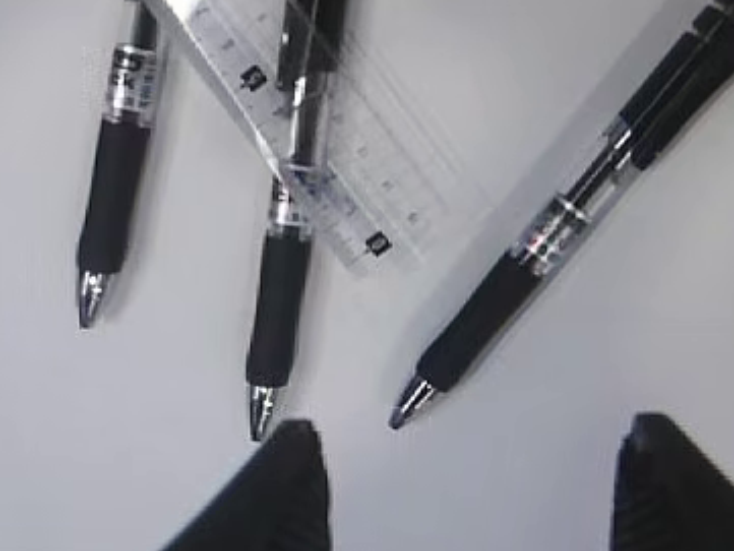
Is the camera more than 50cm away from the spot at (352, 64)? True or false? False.
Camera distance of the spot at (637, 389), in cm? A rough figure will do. Approximately 25cm.
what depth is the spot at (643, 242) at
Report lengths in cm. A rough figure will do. Approximately 24cm.
